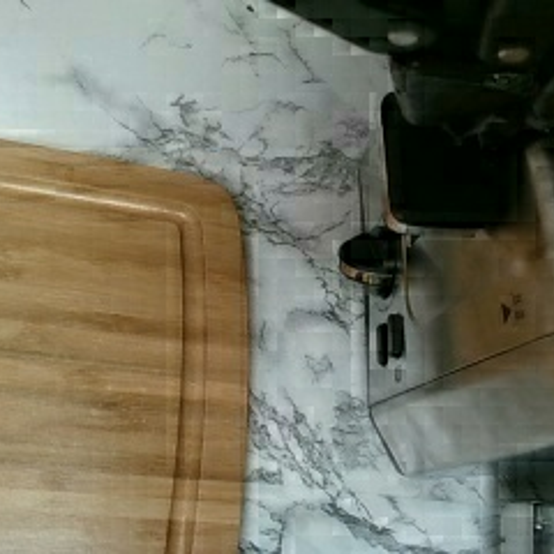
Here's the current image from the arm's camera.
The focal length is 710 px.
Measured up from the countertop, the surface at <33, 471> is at 1.9 centimetres.
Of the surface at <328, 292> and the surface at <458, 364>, the surface at <458, 364> is higher.
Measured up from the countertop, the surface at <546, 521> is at 6.5 centimetres.
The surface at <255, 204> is 0.0 centimetres above the countertop.
